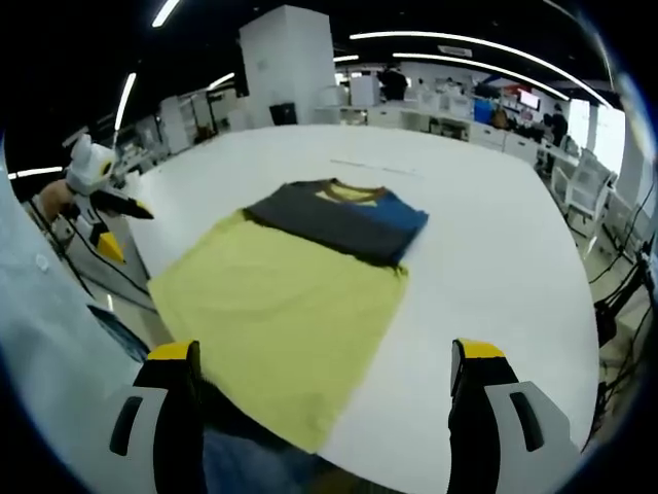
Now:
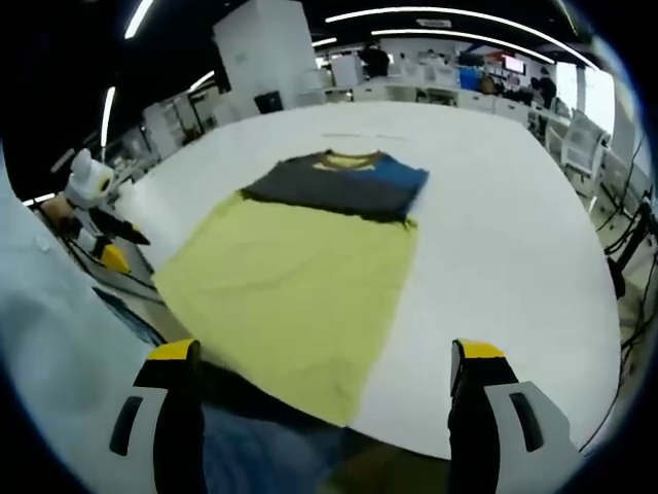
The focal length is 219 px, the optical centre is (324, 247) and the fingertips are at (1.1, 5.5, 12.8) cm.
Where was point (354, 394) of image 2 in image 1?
[326, 428]
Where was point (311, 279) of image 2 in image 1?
[299, 314]
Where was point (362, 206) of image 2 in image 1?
[357, 246]
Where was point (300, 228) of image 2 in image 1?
[295, 261]
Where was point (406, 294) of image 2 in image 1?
[386, 342]
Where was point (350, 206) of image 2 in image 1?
[346, 244]
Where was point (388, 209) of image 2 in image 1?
[382, 252]
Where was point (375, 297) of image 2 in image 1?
[357, 342]
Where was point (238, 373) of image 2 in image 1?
[221, 391]
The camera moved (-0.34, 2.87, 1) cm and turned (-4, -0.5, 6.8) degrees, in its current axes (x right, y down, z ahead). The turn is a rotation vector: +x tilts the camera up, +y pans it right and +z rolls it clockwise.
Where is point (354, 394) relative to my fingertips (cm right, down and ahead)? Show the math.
Same point in image 1: (326, 428)
Lens distortion: too large to triangulate
Depth by eye ≈ 14.4 cm
Right of the camera ≈ 2.4 cm
Down from the camera ≈ 11.7 cm
Offset = (right, down, depth) − fingertips = (2.4, 11.7, 14.4) − (1.1, 5.5, 12.8) = (1.3, 6.2, 1.6) cm
Between the fingers? no
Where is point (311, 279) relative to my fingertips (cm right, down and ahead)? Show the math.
Same point in image 1: (299, 314)
Lens distortion: too large to triangulate
Depth by eye ≈ 23.9 cm
Right of the camera = (x − centre x) × depth ÷ focal length = (311 − 324) × 23.9 ÷ 219 = -1.4 cm
Down from the camera = (y − centre y) × depth ÷ focal length = (279 − 247) × 23.9 ÷ 219 = 3.5 cm
Offset = (right, down, depth) − fingertips = (-1.4, 3.5, 23.9) − (1.1, 5.5, 12.8) = (-2.5, -2.0, 11.1) cm
Between the fingers? no
